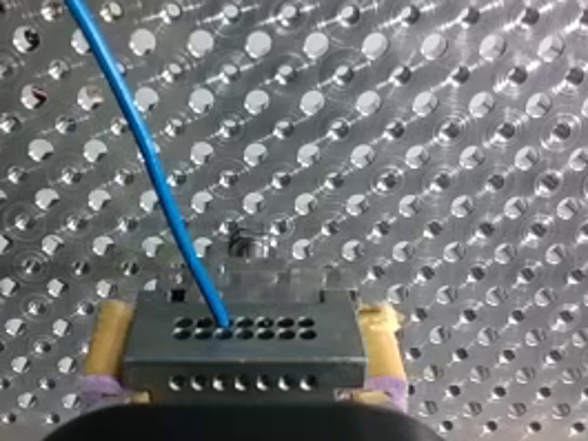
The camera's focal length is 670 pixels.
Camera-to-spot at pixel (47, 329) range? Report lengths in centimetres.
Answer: 27.7cm
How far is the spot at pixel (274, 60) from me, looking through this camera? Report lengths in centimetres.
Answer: 23.4cm
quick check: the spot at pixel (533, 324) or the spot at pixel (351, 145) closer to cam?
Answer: the spot at pixel (351, 145)
